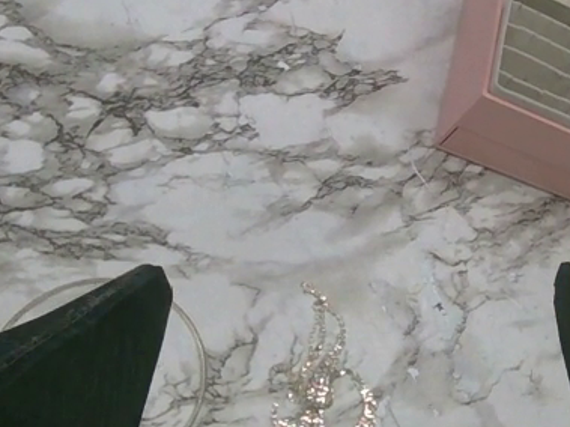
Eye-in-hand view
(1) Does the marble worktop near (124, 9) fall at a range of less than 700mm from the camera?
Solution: Yep
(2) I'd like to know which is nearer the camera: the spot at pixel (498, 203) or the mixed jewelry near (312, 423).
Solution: The mixed jewelry near (312, 423)
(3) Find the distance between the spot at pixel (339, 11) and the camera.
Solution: 479mm
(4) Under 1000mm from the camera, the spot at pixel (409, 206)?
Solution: Yep
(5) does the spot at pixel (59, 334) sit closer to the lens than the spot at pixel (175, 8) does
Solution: Yep
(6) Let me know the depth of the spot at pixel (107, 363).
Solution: 123mm
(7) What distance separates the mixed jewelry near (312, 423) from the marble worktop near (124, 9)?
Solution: 287mm
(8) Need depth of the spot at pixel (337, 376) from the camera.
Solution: 390mm
